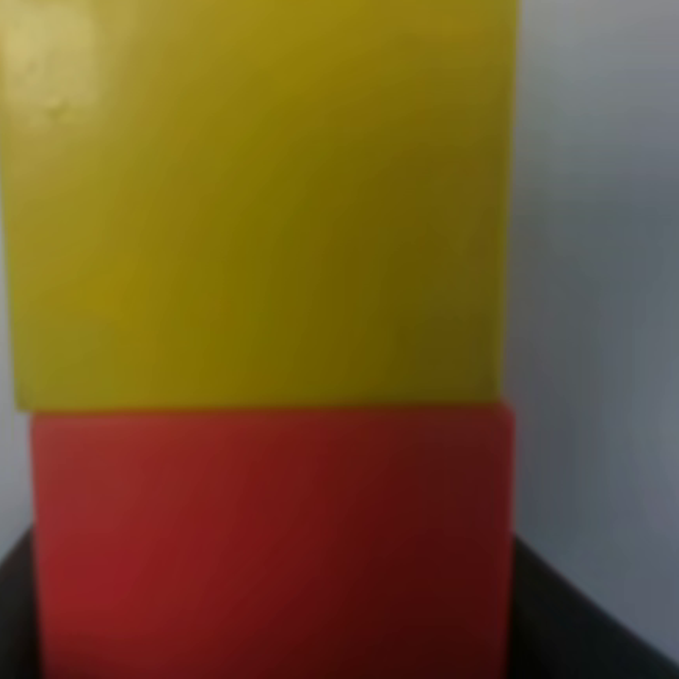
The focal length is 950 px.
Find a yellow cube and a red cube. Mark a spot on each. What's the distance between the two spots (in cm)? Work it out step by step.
Yellow cube: pixel (253, 163), depth ≈ 8.1 cm
Red cube: pixel (270, 538), depth ≈ 8.7 cm
Offset across the image ≈ 3.3 cm
Depth offset = 8.7 − 8.1 = 0.6 cm
Total distance = √(offset across the image² + depth offset²) = √(3.3² + 0.6²) = 3.4 cm
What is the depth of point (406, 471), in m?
0.085
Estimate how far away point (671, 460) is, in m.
0.122
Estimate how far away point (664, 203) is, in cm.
11.6
